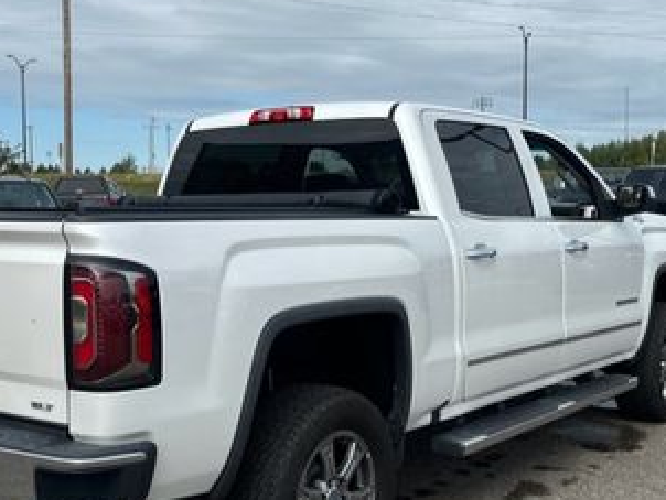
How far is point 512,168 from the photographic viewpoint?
5.34 metres

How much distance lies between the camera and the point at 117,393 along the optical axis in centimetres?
305

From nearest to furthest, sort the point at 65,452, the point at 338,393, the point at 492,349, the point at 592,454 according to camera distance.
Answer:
the point at 65,452 < the point at 338,393 < the point at 492,349 < the point at 592,454

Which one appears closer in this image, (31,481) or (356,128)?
(31,481)

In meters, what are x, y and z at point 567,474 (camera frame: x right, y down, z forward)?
(1.25, 1.20, 5.58)

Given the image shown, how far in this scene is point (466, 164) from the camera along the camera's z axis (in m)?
4.98

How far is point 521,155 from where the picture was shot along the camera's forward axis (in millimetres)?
5424

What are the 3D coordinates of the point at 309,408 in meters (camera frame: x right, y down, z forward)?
(-0.08, 0.57, 3.69)

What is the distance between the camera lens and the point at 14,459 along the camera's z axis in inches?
119

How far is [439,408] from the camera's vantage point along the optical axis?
449 cm

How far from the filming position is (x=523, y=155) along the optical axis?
5444 millimetres

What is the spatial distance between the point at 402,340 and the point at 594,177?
93.5 inches

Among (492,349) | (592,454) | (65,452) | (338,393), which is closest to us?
(65,452)

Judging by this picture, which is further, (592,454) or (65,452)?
(592,454)

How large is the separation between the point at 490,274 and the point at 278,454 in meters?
1.60

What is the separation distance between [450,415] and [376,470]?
0.69 metres

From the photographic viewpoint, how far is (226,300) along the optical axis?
3.32m

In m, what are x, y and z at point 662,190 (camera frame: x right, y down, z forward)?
(6.52, -1.18, 20.78)

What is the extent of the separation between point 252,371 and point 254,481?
40 cm

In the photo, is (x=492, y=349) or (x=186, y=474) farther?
(x=492, y=349)

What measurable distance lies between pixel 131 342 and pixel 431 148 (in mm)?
2087

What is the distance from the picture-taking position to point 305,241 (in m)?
3.67

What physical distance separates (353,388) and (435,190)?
95 cm
